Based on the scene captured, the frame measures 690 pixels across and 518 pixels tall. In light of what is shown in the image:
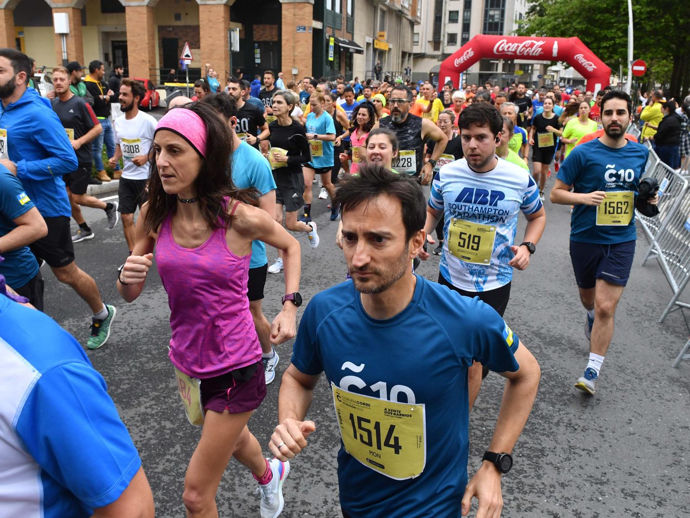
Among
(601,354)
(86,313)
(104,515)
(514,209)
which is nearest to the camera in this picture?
(104,515)

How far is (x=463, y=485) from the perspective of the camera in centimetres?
218

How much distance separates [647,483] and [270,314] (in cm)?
365

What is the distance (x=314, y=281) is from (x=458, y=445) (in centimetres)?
512

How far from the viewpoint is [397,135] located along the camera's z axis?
7.87 metres

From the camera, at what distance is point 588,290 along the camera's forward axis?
5.28 m

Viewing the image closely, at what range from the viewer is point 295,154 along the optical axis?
7.99 meters

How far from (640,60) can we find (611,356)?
2706 centimetres

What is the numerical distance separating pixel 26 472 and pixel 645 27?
123 ft

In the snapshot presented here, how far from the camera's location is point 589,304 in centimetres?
541

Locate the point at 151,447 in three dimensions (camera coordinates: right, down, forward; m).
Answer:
(-1.25, 1.22, 3.90)

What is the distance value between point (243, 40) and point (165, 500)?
3736cm

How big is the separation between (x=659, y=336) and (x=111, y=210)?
7.17 m

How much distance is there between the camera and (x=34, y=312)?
1.44 meters

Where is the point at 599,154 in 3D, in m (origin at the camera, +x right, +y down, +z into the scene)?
(2.09, -0.86, 5.09)

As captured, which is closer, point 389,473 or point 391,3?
point 389,473

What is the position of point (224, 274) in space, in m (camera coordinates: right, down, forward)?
(-0.54, 0.07, 2.73)

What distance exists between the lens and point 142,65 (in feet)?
111

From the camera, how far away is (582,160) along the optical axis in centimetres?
511

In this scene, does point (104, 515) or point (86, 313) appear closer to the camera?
point (104, 515)

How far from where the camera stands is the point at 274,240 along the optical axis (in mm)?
3000

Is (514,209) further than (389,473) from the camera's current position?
Yes

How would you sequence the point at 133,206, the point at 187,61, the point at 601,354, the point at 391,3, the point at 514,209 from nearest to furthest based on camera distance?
the point at 514,209 → the point at 601,354 → the point at 133,206 → the point at 187,61 → the point at 391,3
